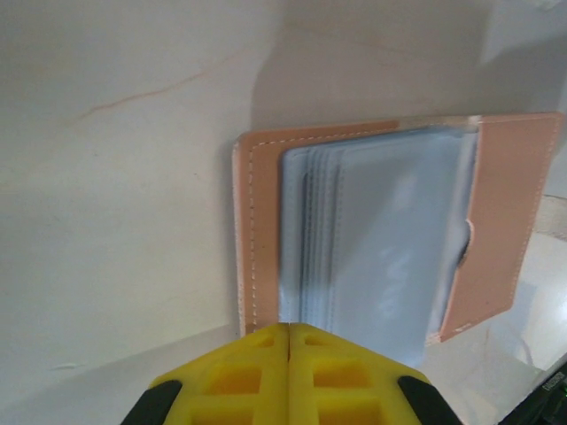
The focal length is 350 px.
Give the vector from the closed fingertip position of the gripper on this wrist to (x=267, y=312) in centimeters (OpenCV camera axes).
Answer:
(-0.6, -0.6, 0.6)

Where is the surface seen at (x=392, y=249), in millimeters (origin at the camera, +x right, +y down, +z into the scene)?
(35, 12, 112)

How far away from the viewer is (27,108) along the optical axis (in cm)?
6.1

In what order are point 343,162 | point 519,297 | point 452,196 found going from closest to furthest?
point 343,162, point 452,196, point 519,297

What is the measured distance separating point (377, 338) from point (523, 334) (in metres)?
0.217

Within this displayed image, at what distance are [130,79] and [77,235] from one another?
33 mm

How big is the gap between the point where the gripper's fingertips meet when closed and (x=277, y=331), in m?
0.012

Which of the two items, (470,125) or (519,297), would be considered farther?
(519,297)

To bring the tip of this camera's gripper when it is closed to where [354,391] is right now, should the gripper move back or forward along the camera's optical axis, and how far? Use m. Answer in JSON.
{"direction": "back", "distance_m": 0.034}

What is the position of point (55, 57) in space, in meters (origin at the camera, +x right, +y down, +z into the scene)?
(-0.040, -0.027, 0.061)

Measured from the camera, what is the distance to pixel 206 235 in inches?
3.46

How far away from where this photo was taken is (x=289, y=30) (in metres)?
0.084

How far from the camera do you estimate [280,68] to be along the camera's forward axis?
0.086 m

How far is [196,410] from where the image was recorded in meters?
0.057

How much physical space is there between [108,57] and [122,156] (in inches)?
0.74

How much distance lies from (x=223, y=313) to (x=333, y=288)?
1.28 inches

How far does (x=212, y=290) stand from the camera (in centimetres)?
9.4

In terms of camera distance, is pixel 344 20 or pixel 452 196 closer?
pixel 344 20

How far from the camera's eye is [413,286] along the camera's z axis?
12.6cm

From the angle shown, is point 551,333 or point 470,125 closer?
point 470,125

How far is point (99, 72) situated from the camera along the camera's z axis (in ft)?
0.213

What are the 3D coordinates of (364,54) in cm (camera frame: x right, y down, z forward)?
(2.3, -4.5, 9.9)

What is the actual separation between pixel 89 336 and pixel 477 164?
141 millimetres

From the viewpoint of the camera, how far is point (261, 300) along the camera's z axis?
0.097 m

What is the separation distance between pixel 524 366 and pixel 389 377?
320 mm

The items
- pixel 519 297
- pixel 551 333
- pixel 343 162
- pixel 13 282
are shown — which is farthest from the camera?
pixel 551 333

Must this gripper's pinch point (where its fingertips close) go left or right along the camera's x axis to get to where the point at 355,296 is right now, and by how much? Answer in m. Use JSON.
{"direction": "right", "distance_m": 0.021}
